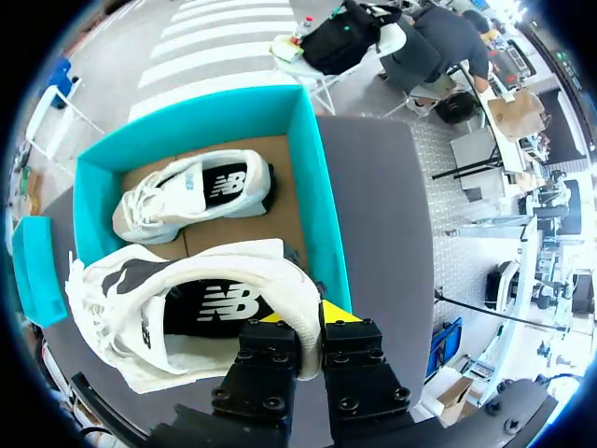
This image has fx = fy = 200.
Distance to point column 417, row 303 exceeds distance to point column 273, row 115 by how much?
16.4 centimetres.
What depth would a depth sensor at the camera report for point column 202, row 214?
20.8 centimetres.
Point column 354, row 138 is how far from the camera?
37.2 centimetres.
